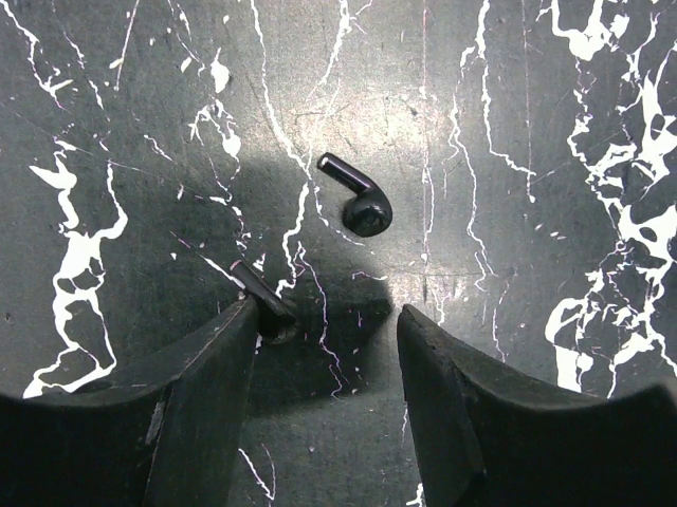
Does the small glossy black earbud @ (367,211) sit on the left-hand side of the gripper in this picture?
No
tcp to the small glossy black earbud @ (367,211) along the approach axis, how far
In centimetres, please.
The approach-axis offset between the TCP and the small glossy black earbud @ (367,211) is 1.9 centimetres.
